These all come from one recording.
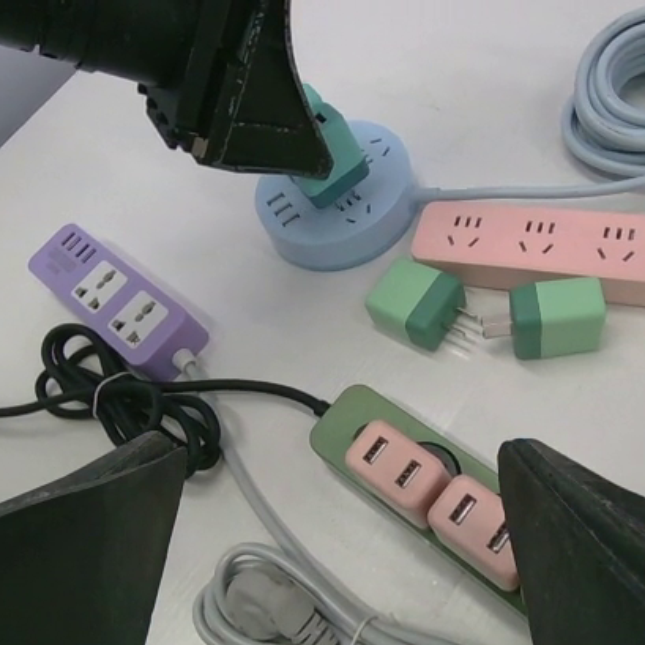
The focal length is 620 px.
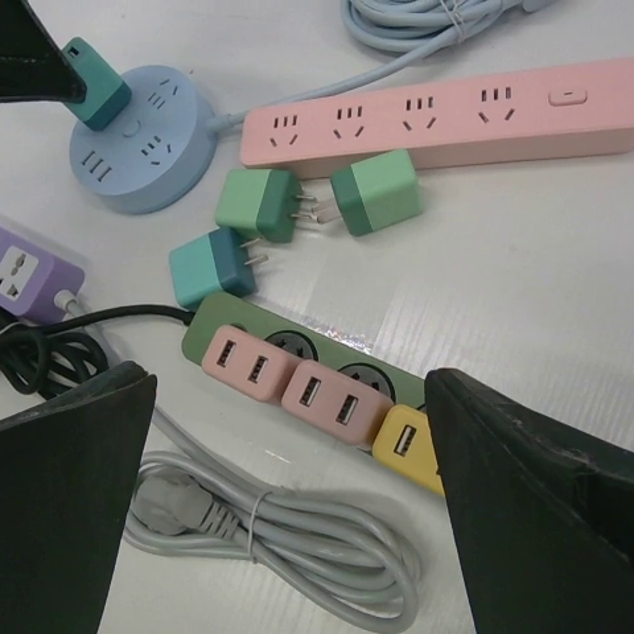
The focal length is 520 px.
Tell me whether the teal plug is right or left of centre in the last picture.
Left.
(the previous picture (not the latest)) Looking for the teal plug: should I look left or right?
Right.
